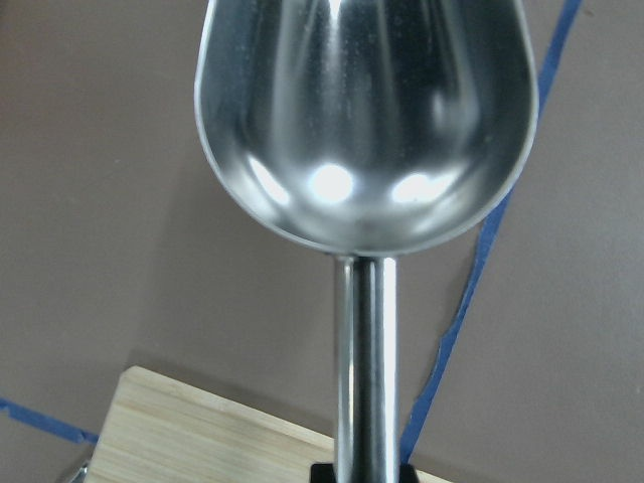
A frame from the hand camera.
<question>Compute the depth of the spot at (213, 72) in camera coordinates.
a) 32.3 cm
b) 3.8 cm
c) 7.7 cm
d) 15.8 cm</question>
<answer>d) 15.8 cm</answer>
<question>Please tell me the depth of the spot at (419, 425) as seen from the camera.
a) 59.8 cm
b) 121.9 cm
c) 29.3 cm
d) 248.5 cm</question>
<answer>c) 29.3 cm</answer>
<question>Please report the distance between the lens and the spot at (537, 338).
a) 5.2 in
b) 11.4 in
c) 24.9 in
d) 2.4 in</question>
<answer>b) 11.4 in</answer>
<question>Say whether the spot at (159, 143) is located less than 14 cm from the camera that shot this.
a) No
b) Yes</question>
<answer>a) No</answer>
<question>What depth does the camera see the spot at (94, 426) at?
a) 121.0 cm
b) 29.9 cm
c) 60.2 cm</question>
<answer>b) 29.9 cm</answer>
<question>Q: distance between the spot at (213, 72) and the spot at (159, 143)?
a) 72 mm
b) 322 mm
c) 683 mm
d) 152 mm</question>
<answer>d) 152 mm</answer>
